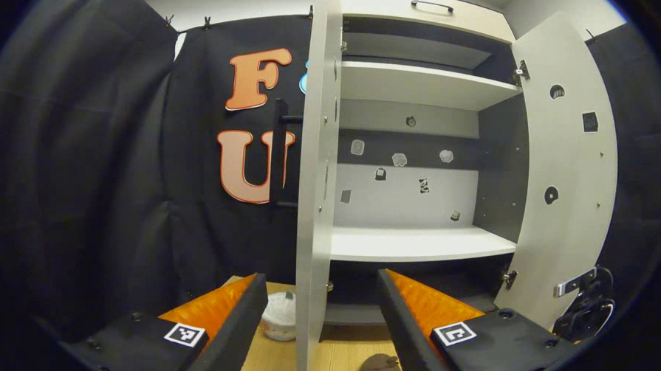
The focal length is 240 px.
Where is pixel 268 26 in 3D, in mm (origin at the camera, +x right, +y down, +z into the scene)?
(-314, -924, 930)

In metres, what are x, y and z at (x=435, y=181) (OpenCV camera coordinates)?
(0.355, -0.009, 0.746)

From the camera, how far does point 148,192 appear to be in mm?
802

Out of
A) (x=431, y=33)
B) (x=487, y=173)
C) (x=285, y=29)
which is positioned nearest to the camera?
(x=431, y=33)

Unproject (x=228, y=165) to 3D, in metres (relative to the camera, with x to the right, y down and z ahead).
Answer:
(-0.449, -0.095, 0.970)

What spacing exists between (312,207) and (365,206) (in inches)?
22.92

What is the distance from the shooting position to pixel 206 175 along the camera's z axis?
0.998 meters

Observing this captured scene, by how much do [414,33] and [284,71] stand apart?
610 millimetres

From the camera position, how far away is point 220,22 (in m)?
0.968

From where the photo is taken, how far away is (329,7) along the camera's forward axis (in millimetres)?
211

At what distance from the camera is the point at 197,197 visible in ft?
3.278

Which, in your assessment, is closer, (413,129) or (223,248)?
(413,129)

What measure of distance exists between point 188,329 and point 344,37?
0.795 metres

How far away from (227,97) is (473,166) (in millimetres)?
1080

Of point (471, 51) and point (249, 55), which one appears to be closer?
point (471, 51)

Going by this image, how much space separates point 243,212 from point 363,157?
593 mm

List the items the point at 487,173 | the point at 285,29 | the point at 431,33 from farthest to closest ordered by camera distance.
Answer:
the point at 285,29 → the point at 487,173 → the point at 431,33

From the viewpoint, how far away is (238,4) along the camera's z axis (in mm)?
969

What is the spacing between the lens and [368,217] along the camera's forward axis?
787 mm

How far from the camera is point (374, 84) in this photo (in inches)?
23.51

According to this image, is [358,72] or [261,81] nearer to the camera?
[358,72]

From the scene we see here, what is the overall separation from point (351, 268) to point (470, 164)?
0.563 meters

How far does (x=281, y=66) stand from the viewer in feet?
3.023
